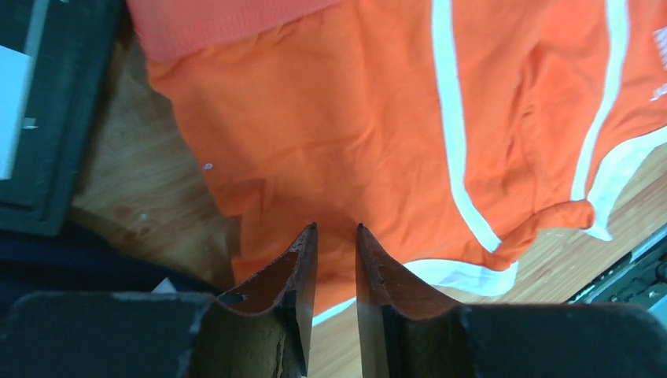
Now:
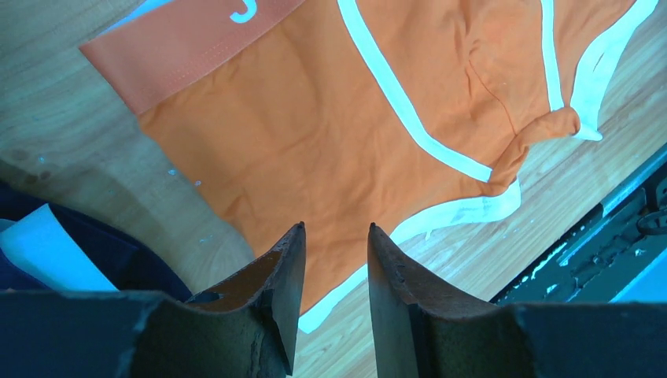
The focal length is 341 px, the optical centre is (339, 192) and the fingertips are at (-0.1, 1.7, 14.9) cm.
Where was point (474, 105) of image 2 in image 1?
[508, 172]
